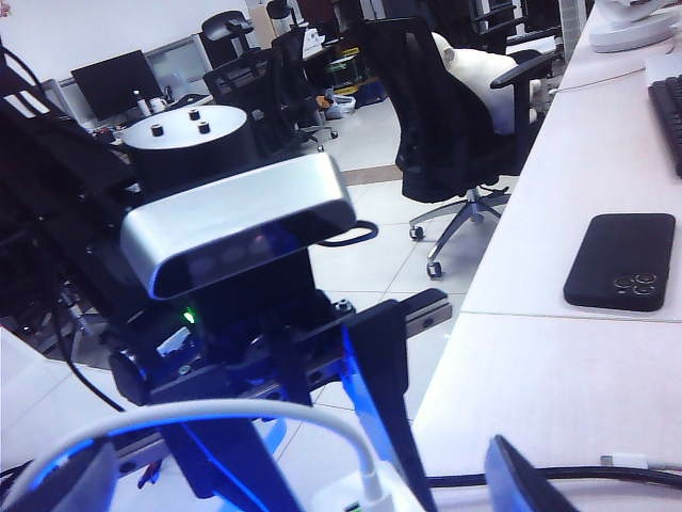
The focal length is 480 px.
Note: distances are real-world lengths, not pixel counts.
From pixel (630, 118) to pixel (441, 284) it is 1.15 m.
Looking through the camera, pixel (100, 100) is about 3.24 m away.
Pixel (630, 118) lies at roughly 0.84 m from the camera.
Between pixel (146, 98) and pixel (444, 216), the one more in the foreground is pixel (444, 216).
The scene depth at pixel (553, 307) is 0.48 m.
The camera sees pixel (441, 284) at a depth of 1.93 m.
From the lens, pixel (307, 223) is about 0.16 m away.
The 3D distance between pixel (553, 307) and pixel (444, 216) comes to 1.93 m.
